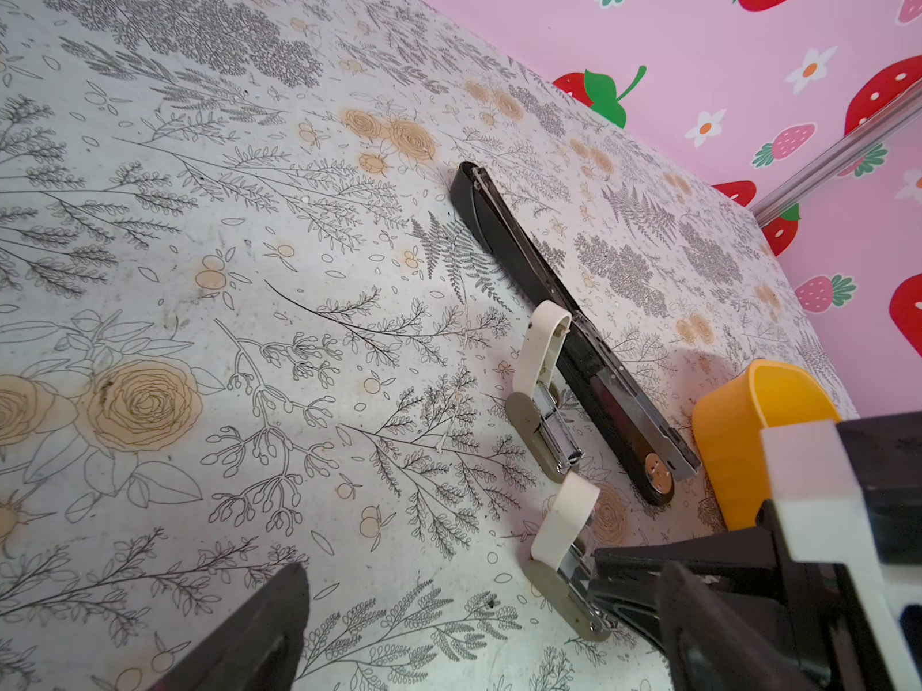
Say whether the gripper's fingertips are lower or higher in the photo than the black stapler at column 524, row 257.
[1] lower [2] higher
[1]
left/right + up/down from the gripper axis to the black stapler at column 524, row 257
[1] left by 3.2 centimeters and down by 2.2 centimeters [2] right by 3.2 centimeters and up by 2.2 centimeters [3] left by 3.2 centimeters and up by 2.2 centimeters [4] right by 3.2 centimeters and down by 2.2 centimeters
[2]
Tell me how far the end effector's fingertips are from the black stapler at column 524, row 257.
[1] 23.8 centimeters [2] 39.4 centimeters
[1]
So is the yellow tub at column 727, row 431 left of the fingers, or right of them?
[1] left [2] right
[2]
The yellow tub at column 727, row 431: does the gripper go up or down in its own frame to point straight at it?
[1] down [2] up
[1]
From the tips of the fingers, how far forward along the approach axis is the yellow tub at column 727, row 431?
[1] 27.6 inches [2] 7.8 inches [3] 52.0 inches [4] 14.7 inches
[2]
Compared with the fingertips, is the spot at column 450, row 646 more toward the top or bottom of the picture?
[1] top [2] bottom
[2]
